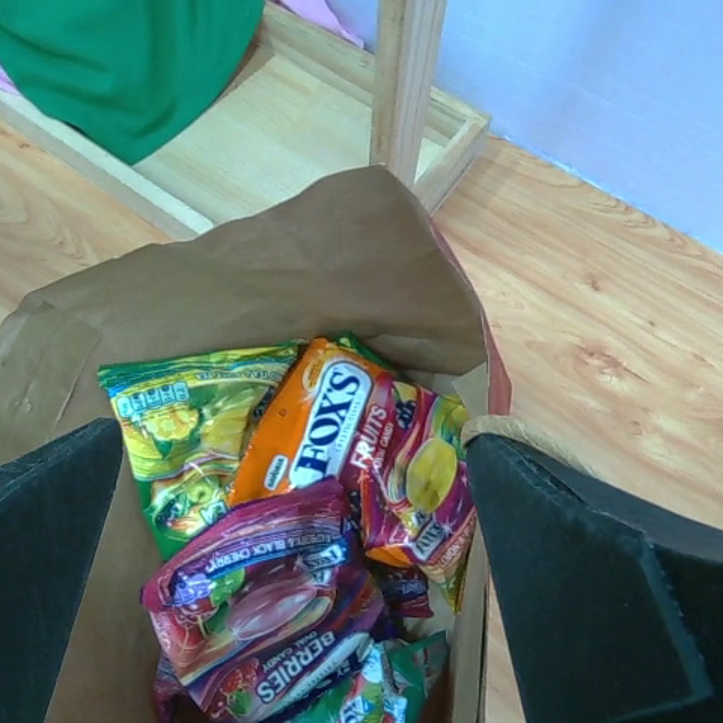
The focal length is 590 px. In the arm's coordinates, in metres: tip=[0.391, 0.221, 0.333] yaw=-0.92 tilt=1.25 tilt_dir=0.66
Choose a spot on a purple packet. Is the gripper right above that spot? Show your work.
Purple packet: pixel (268, 595)
Spot straight below the gripper: (315, 521)
Error right in the picture: about -0.023 m
Error up in the picture: about -0.039 m
Picture right, in the arm's axes = (cos(yaw), sin(yaw)) = (cos(-0.92), sin(-0.92)) = (0.606, -0.796)
Picture up, in the arm's axes = (-sin(yaw), cos(yaw)) = (0.796, 0.606)
Move = error right * picture right + error up * picture up = -0.023 * (0.606, -0.796) + (-0.039) * (0.796, 0.606) = (-0.045, -0.005) m
New position = tip + move = (0.391, 0.221) + (-0.045, -0.005) = (0.346, 0.216) m
Distance to move = sqrt((-0.045)^2 + (-0.005)^2) = 0.045 m
Lined up (within 0.02 m)? 0.045 >= 0.02, so no
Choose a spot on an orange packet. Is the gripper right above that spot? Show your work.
Orange packet: pixel (314, 424)
Spot straight below the gripper: (315, 521)
Error right in the picture: about -0.001 m
Error up in the picture: about 0.060 m
Picture right, in the arm's axes = (cos(yaw), sin(yaw)) = (cos(-0.92), sin(-0.92)) = (0.606, -0.796)
Picture up, in the arm's axes = (-sin(yaw), cos(yaw)) = (0.796, 0.606)
Move = error right * picture right + error up * picture up = -0.001 * (0.606, -0.796) + 0.060 * (0.796, 0.606) = (0.047, 0.037) m
New position = tip + move = (0.391, 0.221) + (0.047, 0.037) = (0.438, 0.258) m
Distance to move = sqrt(0.047^2 + 0.037^2) = 0.060 m
Lined up (within 0.02 m)? 0.060 >= 0.02, so no
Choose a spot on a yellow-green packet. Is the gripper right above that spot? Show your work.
Yellow-green packet: pixel (193, 414)
Spot straight below the gripper: (315, 521)
Error right in the picture: about -0.073 m
Error up in the picture: about 0.062 m
Picture right, in the arm's axes = (cos(yaw), sin(yaw)) = (cos(-0.92), sin(-0.92)) = (0.606, -0.796)
Picture up, in the arm's axes = (-sin(yaw), cos(yaw)) = (0.796, 0.606)
Move = error right * picture right + error up * picture up = -0.073 * (0.606, -0.796) + 0.062 * (0.796, 0.606) = (0.005, 0.096) m
New position = tip + move = (0.391, 0.221) + (0.005, 0.096) = (0.396, 0.317) m
Distance to move = sqrt(0.005^2 + 0.096^2) = 0.096 m
Lined up (within 0.02 m)? 0.096 >= 0.02, so no
